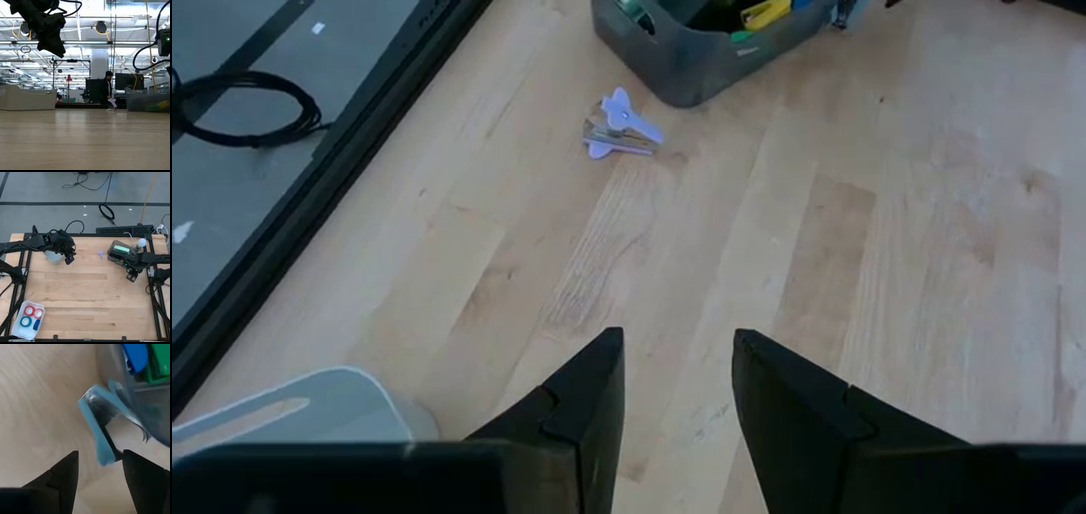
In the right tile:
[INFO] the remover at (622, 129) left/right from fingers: 1.8cm to the left
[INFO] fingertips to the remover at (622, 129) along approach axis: 22.9cm
